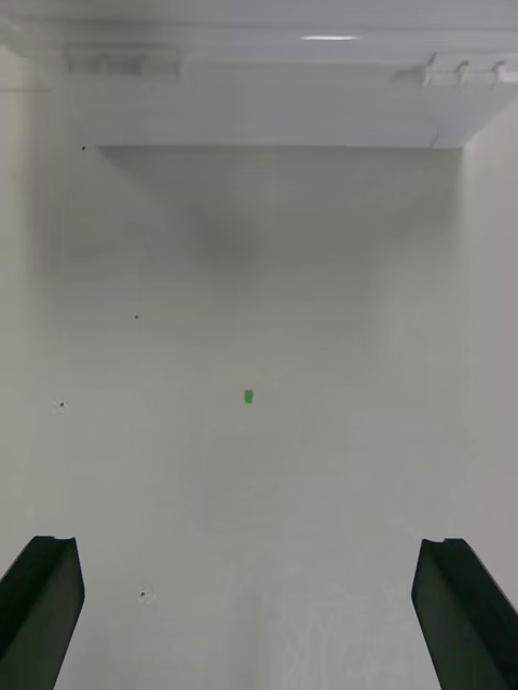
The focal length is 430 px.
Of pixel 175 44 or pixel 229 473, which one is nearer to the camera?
pixel 175 44

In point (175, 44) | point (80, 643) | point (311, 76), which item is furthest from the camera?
point (80, 643)

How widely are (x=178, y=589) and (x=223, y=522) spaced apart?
48 millimetres

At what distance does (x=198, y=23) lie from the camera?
0.157m

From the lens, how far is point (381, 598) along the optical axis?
25.8cm

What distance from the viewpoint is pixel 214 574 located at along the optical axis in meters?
0.254

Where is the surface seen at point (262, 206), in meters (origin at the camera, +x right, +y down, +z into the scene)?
(0.006, -0.088, 0.267)

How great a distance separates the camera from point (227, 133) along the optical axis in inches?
9.67

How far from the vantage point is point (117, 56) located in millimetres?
167

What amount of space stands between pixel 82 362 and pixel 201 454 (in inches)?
3.57

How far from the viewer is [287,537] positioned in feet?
0.845

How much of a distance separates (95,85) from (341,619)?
0.321 metres

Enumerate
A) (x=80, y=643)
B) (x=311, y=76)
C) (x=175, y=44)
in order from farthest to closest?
(x=80, y=643) > (x=311, y=76) > (x=175, y=44)

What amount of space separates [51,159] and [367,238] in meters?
0.203

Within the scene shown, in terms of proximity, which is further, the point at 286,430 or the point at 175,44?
the point at 286,430

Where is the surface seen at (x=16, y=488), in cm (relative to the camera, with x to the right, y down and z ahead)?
(-14.0, 8.5, 24.9)

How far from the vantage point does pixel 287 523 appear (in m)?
0.258

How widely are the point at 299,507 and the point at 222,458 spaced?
0.183 ft

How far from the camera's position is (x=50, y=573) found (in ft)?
0.278

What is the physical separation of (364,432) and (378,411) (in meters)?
0.016

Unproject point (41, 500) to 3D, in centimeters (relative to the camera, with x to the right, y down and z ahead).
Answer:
(-12.5, 9.2, 25.0)

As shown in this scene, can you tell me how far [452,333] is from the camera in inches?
10.57

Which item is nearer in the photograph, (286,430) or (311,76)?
(311,76)
